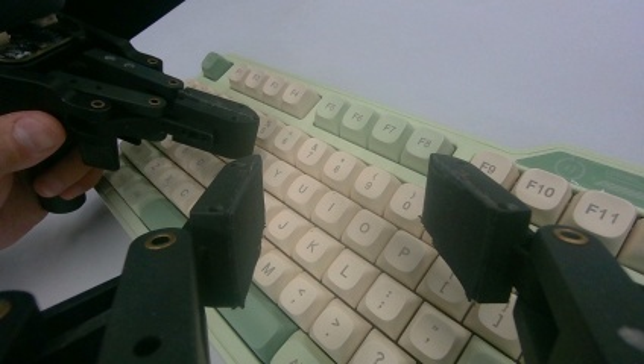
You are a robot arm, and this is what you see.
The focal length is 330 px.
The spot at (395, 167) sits 6.0 in from the camera.
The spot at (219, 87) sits 9.5 in from the camera.
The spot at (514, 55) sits 8.4 in from the camera.
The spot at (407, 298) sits 4.6 in from the camera.
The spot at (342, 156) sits 6.2 in from the camera.
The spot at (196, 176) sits 7.5 in from the camera.
